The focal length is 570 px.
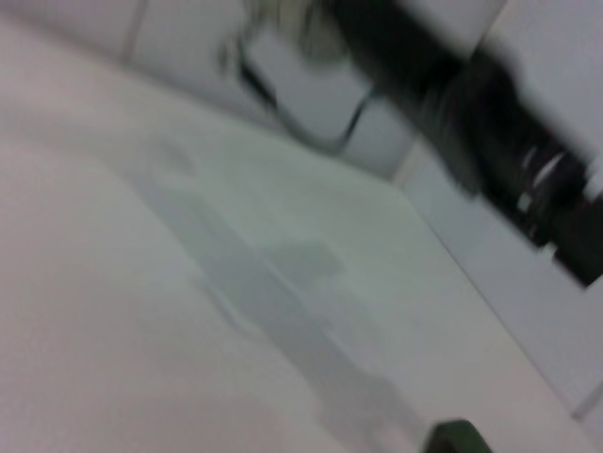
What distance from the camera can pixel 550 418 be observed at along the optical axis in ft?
1.474

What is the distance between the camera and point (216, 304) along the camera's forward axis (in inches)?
13.80

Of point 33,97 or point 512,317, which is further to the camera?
point 512,317

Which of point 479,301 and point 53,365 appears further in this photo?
point 479,301

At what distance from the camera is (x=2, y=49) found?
45.5 cm

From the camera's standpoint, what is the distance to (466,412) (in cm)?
39.9

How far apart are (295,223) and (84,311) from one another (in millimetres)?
224

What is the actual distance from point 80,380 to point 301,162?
382 mm

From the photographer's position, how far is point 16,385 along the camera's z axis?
0.243m

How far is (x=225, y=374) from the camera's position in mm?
311

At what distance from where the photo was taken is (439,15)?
1.999 ft

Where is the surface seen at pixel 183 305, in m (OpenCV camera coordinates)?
(-0.073, 0.045, 0.335)

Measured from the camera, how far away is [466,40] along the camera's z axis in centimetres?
62.5

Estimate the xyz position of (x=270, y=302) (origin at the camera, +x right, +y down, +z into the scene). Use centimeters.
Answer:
(-2.5, 5.0, 38.1)

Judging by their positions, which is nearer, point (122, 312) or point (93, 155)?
point (122, 312)

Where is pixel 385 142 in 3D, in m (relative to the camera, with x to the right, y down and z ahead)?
(0.093, -0.102, 0.679)

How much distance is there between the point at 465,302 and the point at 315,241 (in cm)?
16.0

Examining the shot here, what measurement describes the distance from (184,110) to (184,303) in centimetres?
27.3

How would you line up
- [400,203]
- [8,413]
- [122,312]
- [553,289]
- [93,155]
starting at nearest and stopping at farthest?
1. [8,413]
2. [122,312]
3. [93,155]
4. [553,289]
5. [400,203]

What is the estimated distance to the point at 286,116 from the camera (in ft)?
2.069

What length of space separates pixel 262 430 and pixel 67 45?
408mm

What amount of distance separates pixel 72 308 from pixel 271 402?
11.6 cm

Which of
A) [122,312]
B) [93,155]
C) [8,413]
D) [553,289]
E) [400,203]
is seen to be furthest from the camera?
[400,203]
